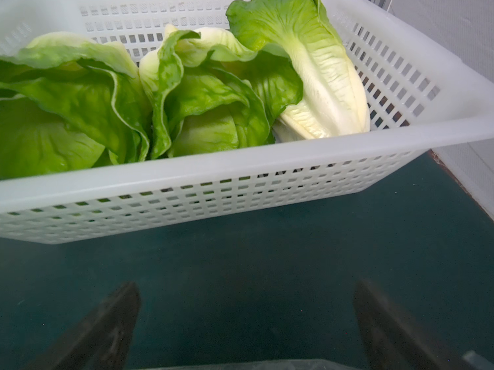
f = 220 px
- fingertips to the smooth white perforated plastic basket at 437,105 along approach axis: 4.8in
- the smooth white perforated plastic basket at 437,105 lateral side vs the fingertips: right
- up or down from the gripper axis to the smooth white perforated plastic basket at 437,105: up
